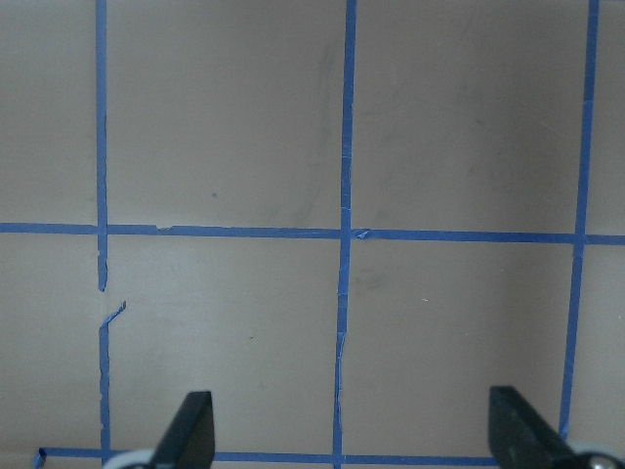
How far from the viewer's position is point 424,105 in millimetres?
447

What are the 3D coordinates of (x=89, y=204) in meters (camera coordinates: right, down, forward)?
(-0.225, -0.031, 0.453)

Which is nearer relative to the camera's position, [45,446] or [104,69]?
[104,69]

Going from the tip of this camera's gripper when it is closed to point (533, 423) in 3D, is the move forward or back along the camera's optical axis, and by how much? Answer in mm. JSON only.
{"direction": "back", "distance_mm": 40}

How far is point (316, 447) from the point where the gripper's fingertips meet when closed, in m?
0.355

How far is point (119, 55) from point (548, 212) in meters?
0.453

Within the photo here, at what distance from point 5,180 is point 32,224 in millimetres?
51

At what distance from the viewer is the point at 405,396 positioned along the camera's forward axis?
471 millimetres

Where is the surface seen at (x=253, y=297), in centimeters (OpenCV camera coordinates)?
(-6.2, 6.3, 46.2)

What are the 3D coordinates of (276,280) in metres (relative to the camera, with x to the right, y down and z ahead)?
(-0.038, 0.046, 0.461)

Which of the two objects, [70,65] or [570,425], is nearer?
[70,65]

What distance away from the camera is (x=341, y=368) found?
1.537 ft

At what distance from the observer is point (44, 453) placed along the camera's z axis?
1.553 feet

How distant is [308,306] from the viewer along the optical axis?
1.520 feet

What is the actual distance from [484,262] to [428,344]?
102mm

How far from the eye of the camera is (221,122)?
448mm

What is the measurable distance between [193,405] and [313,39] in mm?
392

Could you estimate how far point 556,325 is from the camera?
0.465 m

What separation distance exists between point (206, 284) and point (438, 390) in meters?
0.263

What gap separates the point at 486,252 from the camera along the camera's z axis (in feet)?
1.505

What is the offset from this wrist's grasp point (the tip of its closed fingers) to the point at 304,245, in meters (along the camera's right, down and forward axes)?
(-0.022, -0.048, 0.298)

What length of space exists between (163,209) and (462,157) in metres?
0.303

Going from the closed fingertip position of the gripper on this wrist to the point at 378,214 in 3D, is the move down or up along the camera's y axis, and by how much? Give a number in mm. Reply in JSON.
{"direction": "up", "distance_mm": 79}

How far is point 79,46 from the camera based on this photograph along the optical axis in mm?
442
